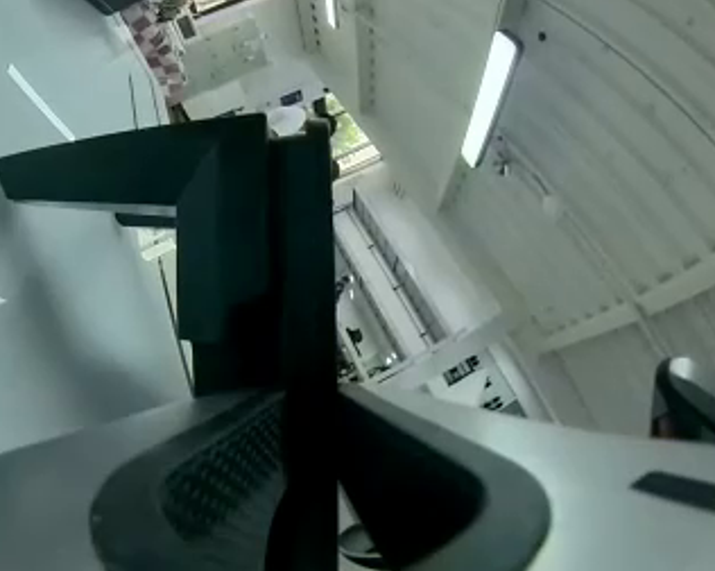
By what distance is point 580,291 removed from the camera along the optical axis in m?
2.746

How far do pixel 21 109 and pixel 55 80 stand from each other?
0.059m

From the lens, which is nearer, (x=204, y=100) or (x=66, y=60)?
(x=66, y=60)

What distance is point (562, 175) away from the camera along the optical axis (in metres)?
2.320

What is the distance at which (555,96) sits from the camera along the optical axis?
6.459 ft

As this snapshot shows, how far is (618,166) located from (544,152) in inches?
24.75

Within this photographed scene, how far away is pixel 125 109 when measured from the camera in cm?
25.4

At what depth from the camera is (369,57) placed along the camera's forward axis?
3.779 meters

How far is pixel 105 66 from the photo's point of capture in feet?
0.732

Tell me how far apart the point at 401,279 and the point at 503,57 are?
318.1 centimetres

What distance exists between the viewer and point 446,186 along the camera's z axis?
11.894ft

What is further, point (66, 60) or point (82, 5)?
point (82, 5)

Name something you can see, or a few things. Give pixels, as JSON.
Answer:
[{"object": "telephone handset", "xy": [263, 266]}]

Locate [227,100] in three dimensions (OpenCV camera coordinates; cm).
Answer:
(-210.9, -299.7, 479.4)

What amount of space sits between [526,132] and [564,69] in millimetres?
648

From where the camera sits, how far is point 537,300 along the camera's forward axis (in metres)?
3.408

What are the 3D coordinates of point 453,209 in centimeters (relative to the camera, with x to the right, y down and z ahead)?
(118.7, -89.5, 409.1)

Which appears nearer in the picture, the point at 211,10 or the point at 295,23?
the point at 211,10
